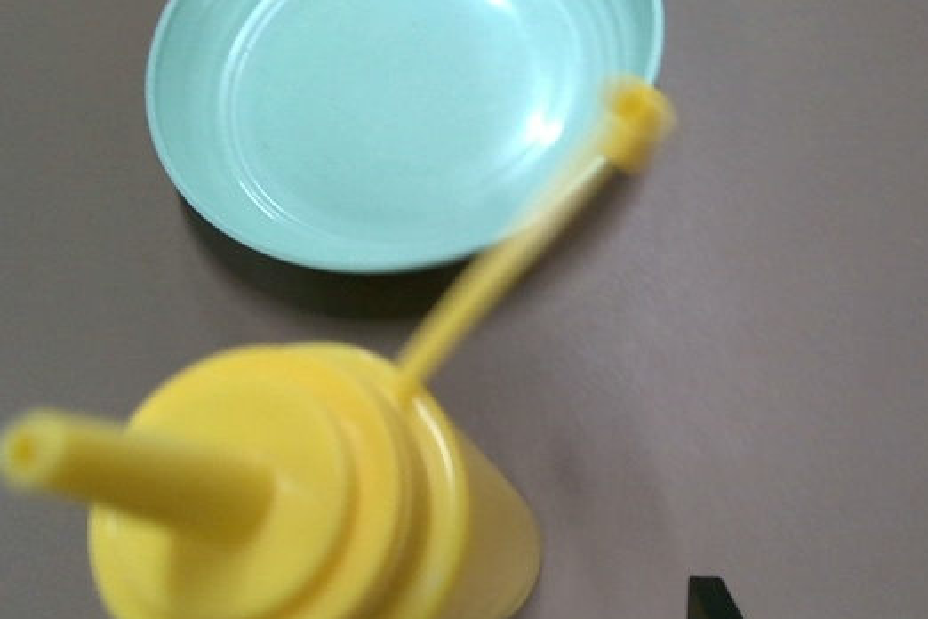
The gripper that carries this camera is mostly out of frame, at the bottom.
The yellow squeeze bottle @ (x=310, y=518), the mint-green plate @ (x=399, y=73): which is nearer to the fingertips? Answer in JSON. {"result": "yellow squeeze bottle"}
